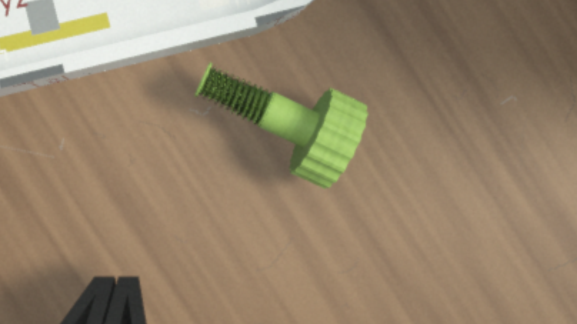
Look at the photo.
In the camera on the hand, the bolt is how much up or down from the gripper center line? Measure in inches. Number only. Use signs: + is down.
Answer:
-1.1
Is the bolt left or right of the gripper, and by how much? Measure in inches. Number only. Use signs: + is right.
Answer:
1.4
